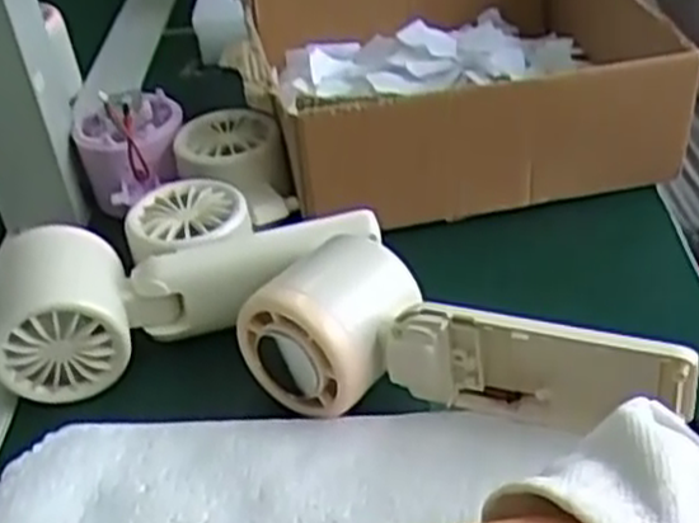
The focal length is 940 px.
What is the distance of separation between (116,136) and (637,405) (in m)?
0.30

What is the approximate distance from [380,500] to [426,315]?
6.7 cm

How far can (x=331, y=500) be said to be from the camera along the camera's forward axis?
327 millimetres

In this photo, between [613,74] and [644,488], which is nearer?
[644,488]

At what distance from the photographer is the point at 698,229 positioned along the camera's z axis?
2.833ft

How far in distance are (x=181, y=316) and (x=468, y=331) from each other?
128 millimetres

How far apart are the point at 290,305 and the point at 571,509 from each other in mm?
144

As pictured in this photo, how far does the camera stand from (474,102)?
1.364ft

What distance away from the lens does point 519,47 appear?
21.58 inches

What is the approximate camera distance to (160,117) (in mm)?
486

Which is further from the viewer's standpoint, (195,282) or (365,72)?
(365,72)

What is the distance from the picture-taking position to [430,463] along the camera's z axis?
13.36 inches

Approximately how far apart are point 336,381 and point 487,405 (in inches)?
2.28

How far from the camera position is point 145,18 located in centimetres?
71.1

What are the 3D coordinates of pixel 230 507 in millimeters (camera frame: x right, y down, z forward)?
(-42, 86, 330)

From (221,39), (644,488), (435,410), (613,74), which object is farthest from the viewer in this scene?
(221,39)

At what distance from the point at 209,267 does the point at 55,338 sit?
0.220 feet

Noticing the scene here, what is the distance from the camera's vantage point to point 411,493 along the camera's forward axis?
0.33m

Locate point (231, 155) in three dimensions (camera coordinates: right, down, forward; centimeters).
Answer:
(-5.6, -5.1, 45.4)

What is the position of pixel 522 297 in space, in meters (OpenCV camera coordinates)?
(0.085, 0.018, 0.462)

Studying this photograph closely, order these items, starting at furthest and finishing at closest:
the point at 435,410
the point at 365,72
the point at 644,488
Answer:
the point at 365,72
the point at 435,410
the point at 644,488

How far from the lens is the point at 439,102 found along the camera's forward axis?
415 millimetres

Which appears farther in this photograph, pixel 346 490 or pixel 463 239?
pixel 463 239
